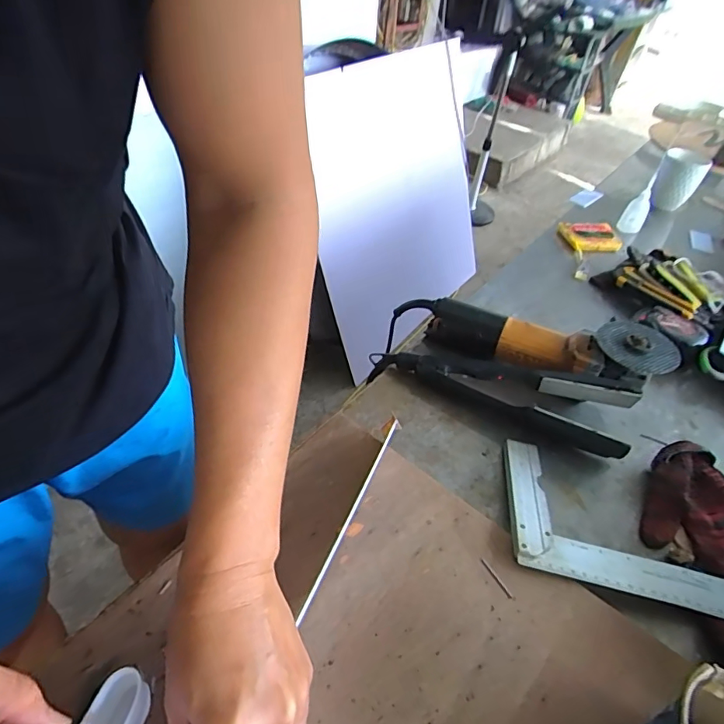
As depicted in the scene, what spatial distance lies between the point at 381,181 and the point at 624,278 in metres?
1.13

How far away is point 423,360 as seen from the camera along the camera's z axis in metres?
0.58

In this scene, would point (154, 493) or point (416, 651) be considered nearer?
point (416, 651)

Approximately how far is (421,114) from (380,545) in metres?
1.59

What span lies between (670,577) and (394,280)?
1.30 metres

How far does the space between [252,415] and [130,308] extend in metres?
0.23

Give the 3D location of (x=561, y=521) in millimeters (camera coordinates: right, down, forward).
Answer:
(195, 157, 482)

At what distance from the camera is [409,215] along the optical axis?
1683 millimetres

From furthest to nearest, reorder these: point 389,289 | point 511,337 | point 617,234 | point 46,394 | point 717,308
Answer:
point 389,289
point 617,234
point 717,308
point 511,337
point 46,394

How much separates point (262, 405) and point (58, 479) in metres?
0.34

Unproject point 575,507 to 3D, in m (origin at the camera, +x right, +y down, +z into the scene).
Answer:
(0.216, 0.148, 0.499)

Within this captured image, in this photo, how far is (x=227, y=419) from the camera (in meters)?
0.30

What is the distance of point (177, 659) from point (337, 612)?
0.15 metres

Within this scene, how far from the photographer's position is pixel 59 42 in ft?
0.65

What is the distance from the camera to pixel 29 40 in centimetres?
18.9

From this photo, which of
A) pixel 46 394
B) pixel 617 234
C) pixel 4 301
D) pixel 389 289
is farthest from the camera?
pixel 389 289

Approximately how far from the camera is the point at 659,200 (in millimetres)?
988

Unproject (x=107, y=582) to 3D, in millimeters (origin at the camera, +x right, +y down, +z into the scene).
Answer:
(-578, 500, 1117)

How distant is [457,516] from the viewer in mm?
457

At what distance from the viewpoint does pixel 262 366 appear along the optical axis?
0.993 feet

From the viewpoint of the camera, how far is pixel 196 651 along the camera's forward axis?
0.874 ft

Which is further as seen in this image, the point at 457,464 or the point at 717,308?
the point at 717,308

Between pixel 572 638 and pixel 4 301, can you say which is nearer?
pixel 4 301
